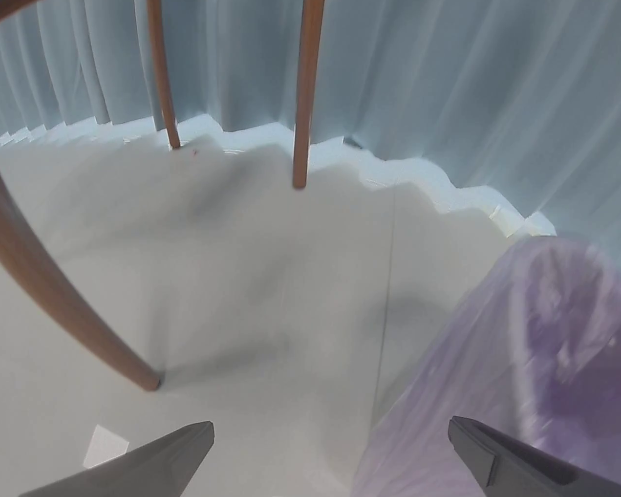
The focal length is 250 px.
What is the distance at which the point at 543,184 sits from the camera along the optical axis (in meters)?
0.463

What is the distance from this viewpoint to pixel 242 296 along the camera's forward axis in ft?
1.119

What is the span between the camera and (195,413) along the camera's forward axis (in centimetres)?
23.5

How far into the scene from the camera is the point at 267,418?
242 millimetres

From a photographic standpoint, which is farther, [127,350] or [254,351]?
[254,351]

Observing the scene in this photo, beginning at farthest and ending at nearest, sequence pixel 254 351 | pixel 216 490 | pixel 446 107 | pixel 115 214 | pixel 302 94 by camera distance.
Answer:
pixel 446 107, pixel 115 214, pixel 302 94, pixel 254 351, pixel 216 490

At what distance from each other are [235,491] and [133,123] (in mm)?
910

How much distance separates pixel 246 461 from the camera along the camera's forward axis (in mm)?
208

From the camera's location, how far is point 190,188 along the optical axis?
0.484 metres

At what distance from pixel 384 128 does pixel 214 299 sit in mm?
461

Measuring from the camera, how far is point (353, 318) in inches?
13.40

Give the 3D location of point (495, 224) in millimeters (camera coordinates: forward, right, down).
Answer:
(562, 470, -82)

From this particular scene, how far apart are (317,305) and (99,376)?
0.314m

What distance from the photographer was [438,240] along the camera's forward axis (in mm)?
479

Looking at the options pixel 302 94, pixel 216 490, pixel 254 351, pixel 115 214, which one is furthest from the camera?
pixel 115 214

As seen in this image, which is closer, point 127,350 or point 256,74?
point 127,350

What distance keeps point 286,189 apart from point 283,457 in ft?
1.477

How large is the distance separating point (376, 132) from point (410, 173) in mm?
163

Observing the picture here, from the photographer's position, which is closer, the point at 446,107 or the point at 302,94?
the point at 302,94

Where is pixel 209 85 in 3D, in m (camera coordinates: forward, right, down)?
(0.533, -0.233, -0.385)

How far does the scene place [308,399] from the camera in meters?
0.262

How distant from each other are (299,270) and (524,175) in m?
0.595

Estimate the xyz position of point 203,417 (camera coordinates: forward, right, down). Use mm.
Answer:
(234, -127, 186)
